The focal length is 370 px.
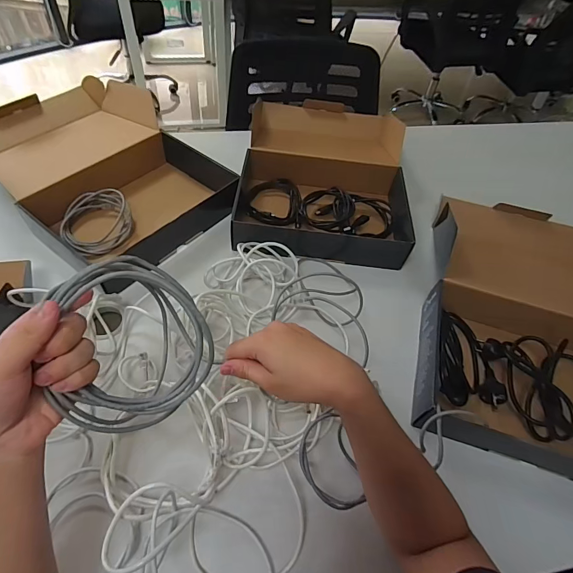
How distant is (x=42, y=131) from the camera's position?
83.8 centimetres

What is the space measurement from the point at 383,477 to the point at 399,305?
43.8 cm

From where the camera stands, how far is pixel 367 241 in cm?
72.5

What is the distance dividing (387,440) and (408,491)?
0.213ft

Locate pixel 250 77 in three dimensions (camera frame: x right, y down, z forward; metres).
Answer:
(-0.094, -0.548, 0.972)

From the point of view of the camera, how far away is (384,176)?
0.844m

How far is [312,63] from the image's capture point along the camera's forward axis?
3.333 ft

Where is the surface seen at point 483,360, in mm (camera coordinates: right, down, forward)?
(326, 123, 619)

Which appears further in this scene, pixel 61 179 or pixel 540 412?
pixel 61 179

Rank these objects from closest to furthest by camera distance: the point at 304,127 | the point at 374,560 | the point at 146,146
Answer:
the point at 374,560, the point at 146,146, the point at 304,127

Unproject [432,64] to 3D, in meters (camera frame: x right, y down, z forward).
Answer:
(0.837, -1.274, 2.169)

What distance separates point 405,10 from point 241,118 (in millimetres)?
1905

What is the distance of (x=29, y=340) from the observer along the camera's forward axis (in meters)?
0.260

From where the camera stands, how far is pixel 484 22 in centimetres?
221.9

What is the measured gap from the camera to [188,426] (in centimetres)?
51.6

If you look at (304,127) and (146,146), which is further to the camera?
(304,127)

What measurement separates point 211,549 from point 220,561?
1.6 centimetres

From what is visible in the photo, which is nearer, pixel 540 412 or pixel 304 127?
pixel 540 412

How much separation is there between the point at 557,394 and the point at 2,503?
68.2 centimetres

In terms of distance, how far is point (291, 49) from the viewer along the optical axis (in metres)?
0.990

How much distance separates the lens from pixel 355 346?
2.000 feet

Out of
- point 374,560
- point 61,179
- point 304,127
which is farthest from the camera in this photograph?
point 304,127

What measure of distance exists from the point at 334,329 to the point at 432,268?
10.70 inches
